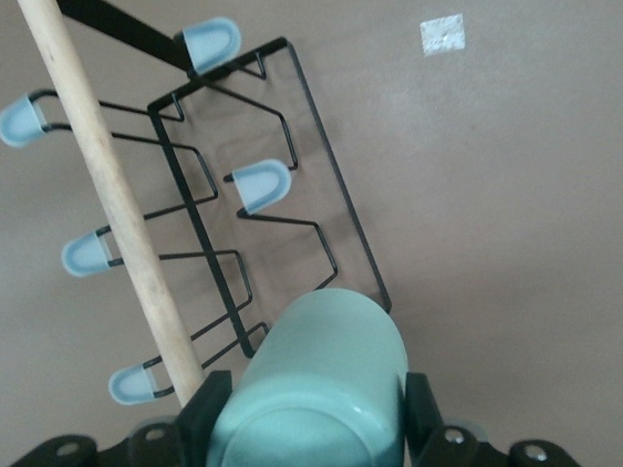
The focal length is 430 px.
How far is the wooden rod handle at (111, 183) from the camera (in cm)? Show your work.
True size ≈ 1.2 cm
Opposite edges: (97, 190), (125, 178)
Size in the image = √((125 − 97)² + (190 − 178)²) = 30 px
Depth = focal length × true size ÷ size in the image = 430 × 1.2 ÷ 30 = 17.2 cm
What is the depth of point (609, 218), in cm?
30.4
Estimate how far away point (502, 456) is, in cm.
11.0
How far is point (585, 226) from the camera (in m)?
0.307
